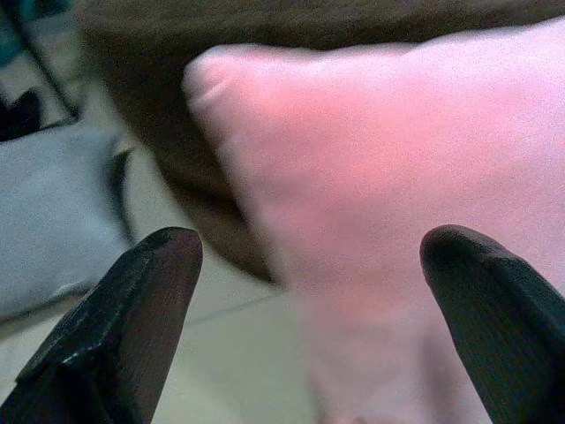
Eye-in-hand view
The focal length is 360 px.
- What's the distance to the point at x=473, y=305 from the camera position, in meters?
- It's 0.080 m away.
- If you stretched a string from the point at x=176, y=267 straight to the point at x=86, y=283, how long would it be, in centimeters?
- 50.3 cm
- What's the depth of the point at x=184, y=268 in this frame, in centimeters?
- 9.3 cm.
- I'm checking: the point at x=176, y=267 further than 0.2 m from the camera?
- no
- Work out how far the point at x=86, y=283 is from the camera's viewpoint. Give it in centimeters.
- That's 51.1 cm.
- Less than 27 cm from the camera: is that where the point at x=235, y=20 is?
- yes
